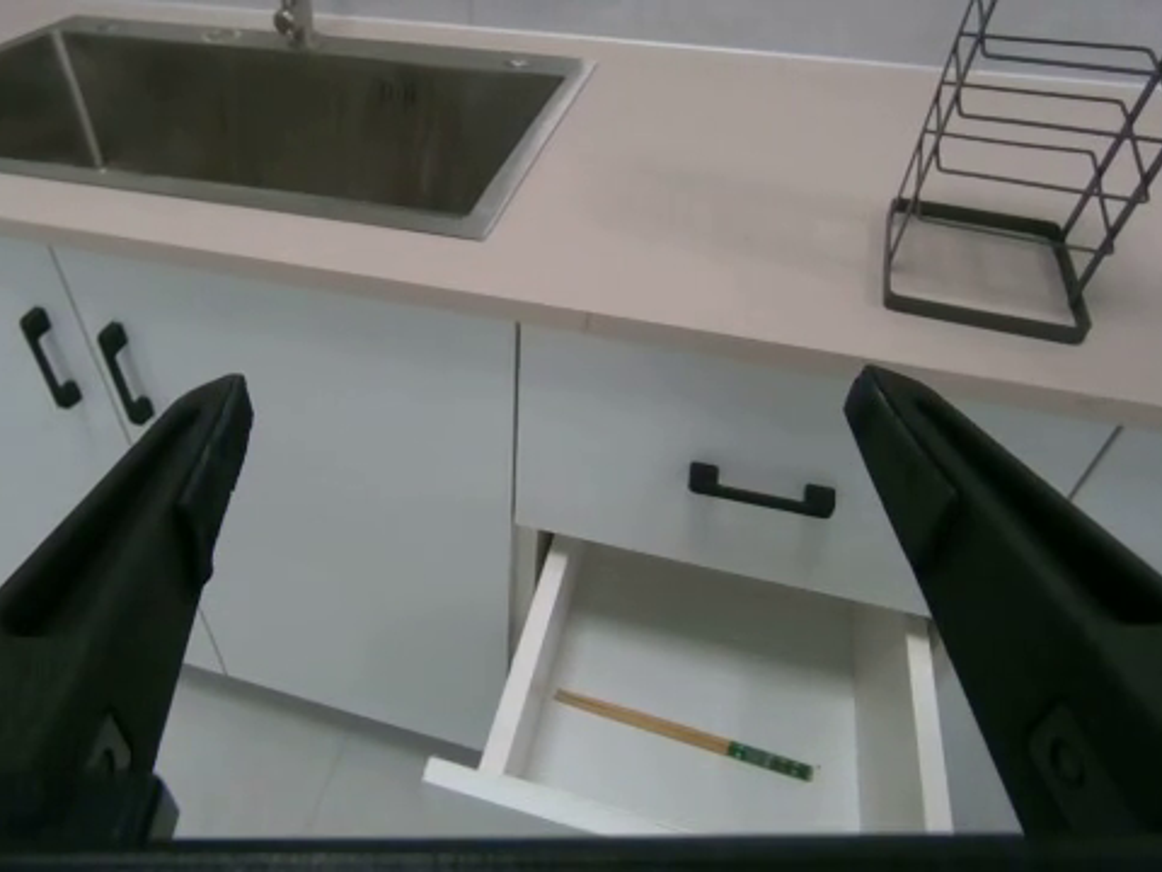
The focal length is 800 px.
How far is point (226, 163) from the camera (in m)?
1.015
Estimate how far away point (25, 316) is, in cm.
67.1
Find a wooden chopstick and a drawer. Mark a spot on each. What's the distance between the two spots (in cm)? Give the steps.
Wooden chopstick: at (703, 739), depth ≈ 73.6 cm
Drawer: at (783, 667), depth ≈ 78.9 cm
Offset in the image plane ≈ 10.7 cm
Depth offset = 78.9 - 73.6 = 5.3 cm
Straight-line distance = √(offset in the image plane² + depth offset²) = √(10.7² + 5.3²) = 11.9 cm
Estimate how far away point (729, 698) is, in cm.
76.5
